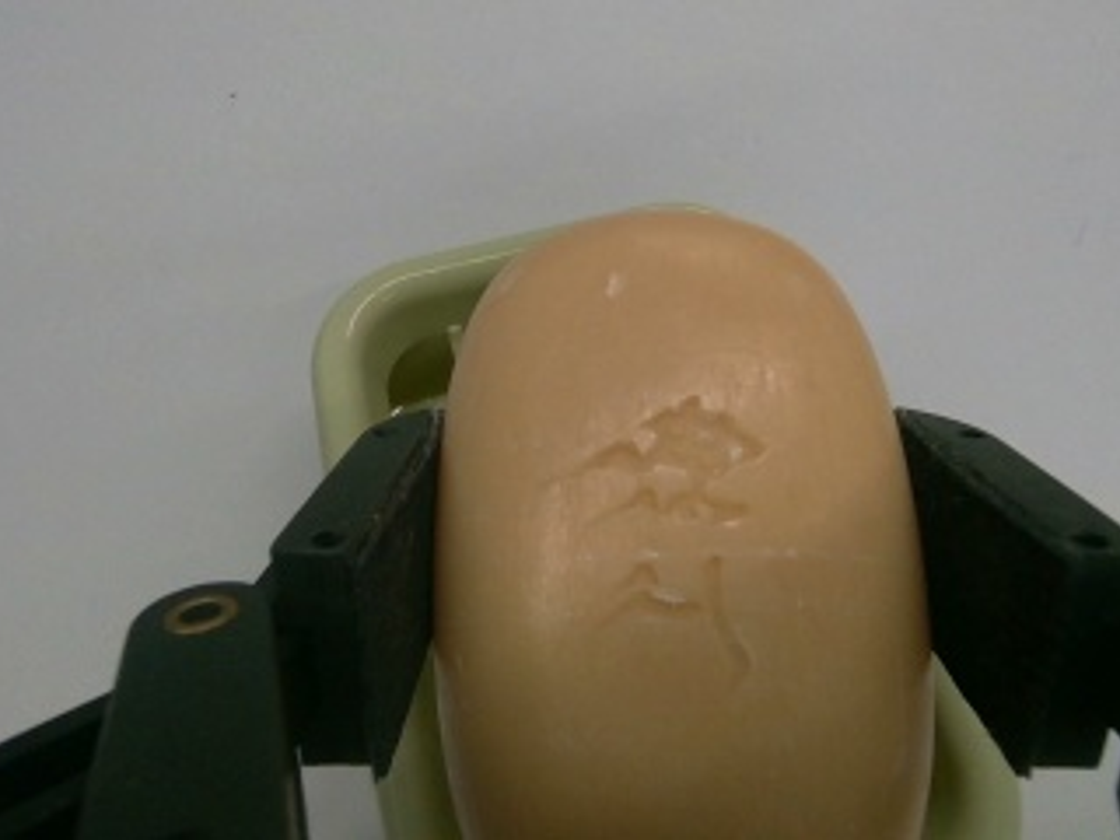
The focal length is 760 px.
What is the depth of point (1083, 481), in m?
0.15
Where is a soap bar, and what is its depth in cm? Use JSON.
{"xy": [684, 659], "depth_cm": 7.2}
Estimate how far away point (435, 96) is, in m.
0.20
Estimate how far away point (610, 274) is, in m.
0.09
